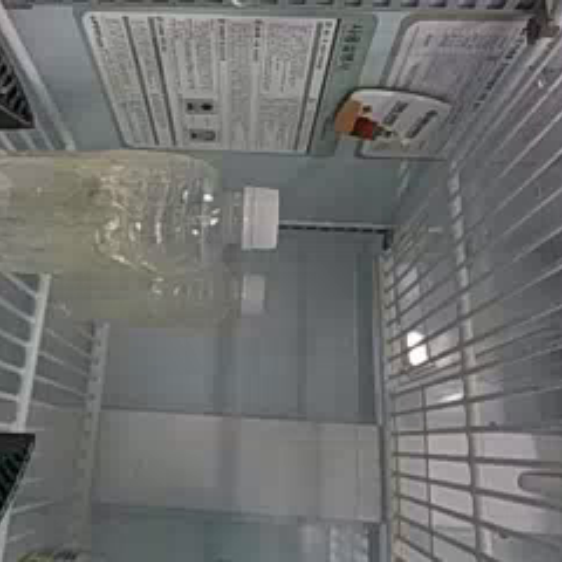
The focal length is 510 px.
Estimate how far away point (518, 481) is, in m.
0.45
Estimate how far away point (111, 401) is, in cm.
49.7
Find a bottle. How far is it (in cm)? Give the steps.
Location: (62, 214)
Opposite edges: (112, 269), (114, 150)
Size in the image = sqrt((114 - 112)^2 + (269 - 150)^2) = 119 px
Actual size ≈ 5.8 cm
Distance from the camera = focal length * actual size / size in the image = 510 * 5.8 / 119 = 24.9 cm
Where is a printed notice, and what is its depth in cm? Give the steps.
Location: (214, 78)
Opposite edges: (101, 78), (321, 86)
Size in the image = sqrt((321 - 101)^2 + (86 - 78)^2) = 220 px
Actual size ≈ 13.9 cm
Distance from the camera = focal length * actual size / size in the image = 510 * 13.9 / 220 = 32.2 cm
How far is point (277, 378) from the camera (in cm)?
50.5
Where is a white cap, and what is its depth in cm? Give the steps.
Location: (258, 230)
Opposite edges: (259, 188), (259, 249)
Size in the image = 249 - 188 = 61 px
Actual size ≈ 2.9 cm
Distance from the camera = focal length * actual size / size in the image = 510 * 2.9 / 61 = 24.2 cm
